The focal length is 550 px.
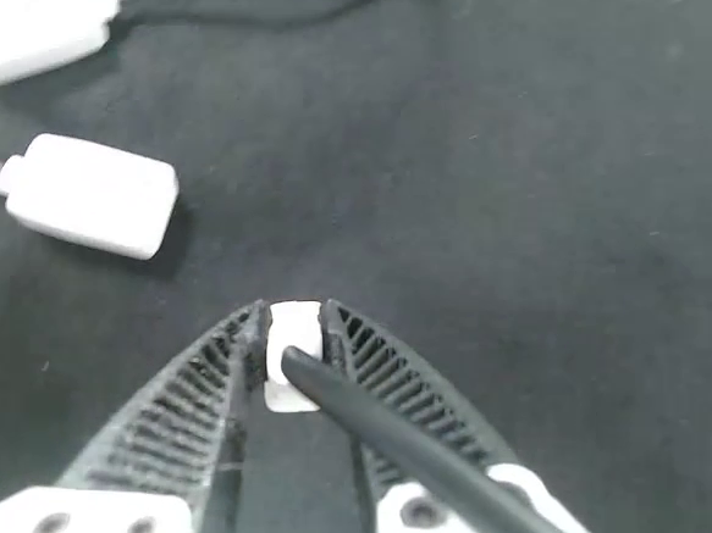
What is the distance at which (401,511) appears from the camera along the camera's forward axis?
7.5 centimetres

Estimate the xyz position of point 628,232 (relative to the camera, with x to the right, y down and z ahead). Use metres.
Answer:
(0.112, -0.014, 0.233)

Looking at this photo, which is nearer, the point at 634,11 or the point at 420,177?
the point at 420,177

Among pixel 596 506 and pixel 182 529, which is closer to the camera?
pixel 182 529

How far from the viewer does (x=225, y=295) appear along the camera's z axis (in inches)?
7.99

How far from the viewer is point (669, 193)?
0.788ft

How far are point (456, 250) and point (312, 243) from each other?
0.187 ft

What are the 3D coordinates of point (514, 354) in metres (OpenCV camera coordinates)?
(0.060, 0.033, 0.215)

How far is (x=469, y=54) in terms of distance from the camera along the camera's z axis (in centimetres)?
24.1

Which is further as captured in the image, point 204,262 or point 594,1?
point 594,1

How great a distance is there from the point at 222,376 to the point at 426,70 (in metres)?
0.178

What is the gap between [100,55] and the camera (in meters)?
0.216

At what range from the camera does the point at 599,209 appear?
0.234 meters

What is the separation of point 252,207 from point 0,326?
9.6 centimetres

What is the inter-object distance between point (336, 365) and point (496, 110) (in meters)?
0.166

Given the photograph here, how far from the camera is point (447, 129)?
232 mm

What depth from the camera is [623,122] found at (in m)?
0.245

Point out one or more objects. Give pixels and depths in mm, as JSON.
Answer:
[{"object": "small white plug", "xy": [293, 343], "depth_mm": 120}]
